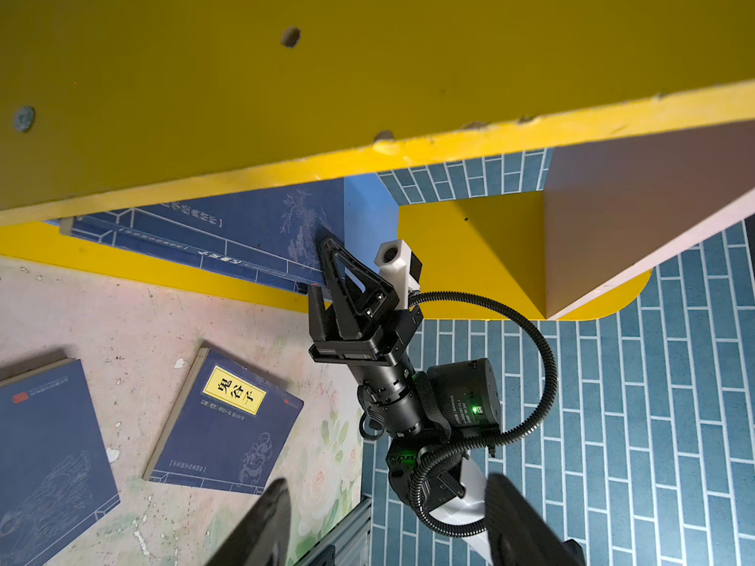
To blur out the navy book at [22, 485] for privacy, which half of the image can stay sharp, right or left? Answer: right
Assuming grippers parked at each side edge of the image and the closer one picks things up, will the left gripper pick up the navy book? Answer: yes
